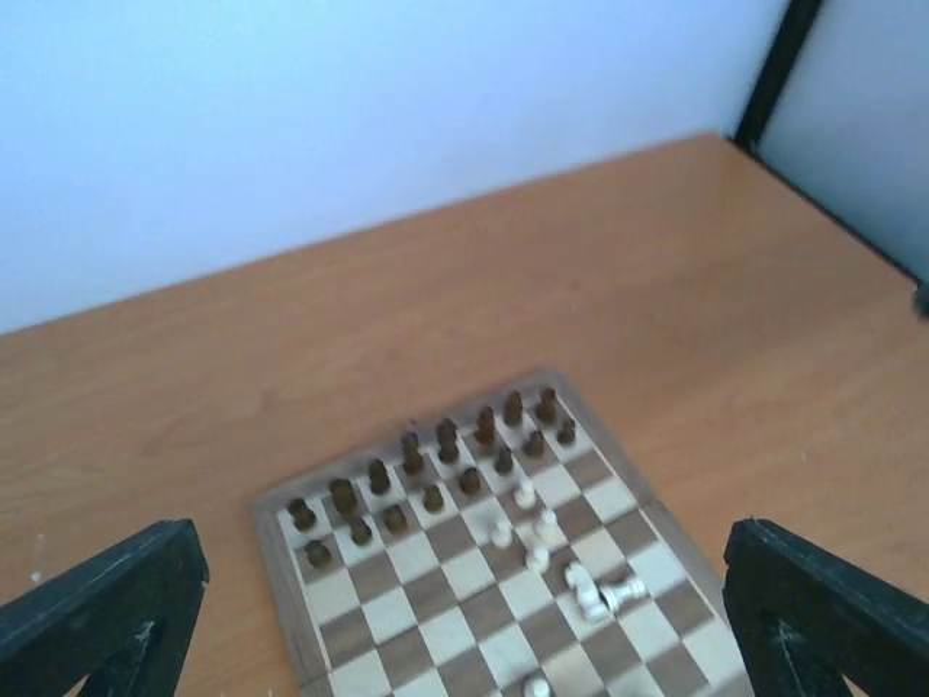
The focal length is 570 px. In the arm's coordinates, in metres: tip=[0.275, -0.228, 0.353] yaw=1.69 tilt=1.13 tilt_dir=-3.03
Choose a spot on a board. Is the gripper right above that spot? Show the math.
Board: pixel (430, 610)
Going straight down, the gripper lands: below the picture
Error right in the picture: about -0.022 m
Error up in the picture: about 0.077 m
Picture right, in the arm's axes = (cos(yaw), sin(yaw)) = (cos(1.69), sin(1.69)) = (-0.119, 0.993)
Picture up, in the arm's axes = (-sin(yaw), cos(yaw)) = (-0.993, -0.119)
Move = error right * picture right + error up * picture up = -0.022 * (-0.119, 0.993) + 0.077 * (-0.993, -0.119) = (-0.074, -0.031) m
Goal = tip + move = (0.275, -0.228) + (-0.074, -0.031) = (0.201, -0.259) m
Distance to move = sqrt((-0.074)^2 + (-0.031)^2) = 0.080 m
Lined up (within 0.02 m)? 0.080 >= 0.02, so no
